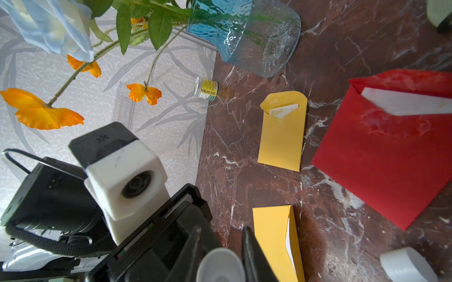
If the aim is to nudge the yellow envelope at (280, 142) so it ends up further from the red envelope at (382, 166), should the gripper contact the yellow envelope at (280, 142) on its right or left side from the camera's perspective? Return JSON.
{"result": "right"}
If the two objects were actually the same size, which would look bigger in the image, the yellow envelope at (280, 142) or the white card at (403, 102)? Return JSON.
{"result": "the white card"}
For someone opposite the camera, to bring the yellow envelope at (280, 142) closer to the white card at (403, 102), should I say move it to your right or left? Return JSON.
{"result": "left"}
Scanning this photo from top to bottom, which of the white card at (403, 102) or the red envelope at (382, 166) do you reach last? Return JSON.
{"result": "the red envelope"}
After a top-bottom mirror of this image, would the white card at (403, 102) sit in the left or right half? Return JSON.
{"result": "right"}
